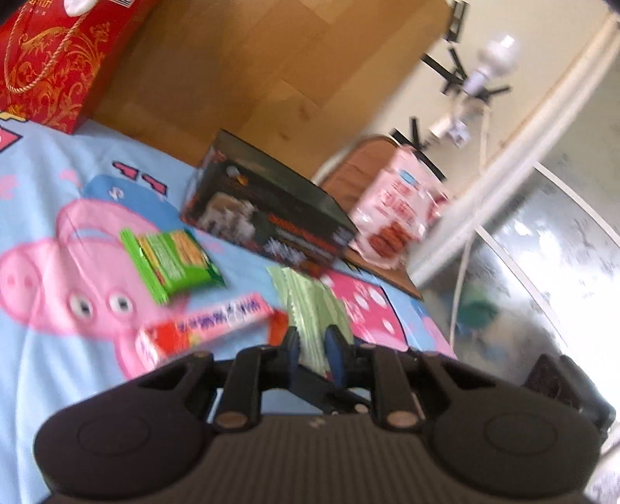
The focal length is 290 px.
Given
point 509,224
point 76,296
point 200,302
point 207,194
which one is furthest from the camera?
point 509,224

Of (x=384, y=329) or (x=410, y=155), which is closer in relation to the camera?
(x=384, y=329)

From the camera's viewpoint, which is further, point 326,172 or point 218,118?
point 326,172

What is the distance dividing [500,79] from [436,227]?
0.455 meters

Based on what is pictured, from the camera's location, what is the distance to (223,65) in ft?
1.082

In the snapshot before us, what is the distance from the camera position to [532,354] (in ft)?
1.722

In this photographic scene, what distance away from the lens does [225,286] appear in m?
0.236

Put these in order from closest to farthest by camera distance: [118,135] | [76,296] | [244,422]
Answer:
[244,422] < [76,296] < [118,135]

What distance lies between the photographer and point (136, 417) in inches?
2.14

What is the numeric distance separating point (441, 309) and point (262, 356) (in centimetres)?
75.4

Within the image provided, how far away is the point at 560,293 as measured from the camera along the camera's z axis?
504 mm

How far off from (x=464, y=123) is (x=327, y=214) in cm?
39.5

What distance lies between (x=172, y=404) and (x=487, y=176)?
2.766 feet

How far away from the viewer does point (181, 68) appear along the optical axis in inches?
12.16

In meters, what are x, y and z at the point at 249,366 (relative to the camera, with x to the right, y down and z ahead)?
(-0.021, 0.031, 0.085)

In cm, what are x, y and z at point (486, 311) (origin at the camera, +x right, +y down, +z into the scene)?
(44.1, 11.7, 65.3)

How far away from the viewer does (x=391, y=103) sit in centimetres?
47.1

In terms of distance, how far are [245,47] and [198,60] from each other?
7.0 cm

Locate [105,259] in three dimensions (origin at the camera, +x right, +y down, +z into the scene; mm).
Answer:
(-154, -5, 170)

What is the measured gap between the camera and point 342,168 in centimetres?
53.1

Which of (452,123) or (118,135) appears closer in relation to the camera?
(118,135)

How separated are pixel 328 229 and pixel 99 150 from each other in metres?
0.293

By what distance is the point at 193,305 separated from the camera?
206 mm
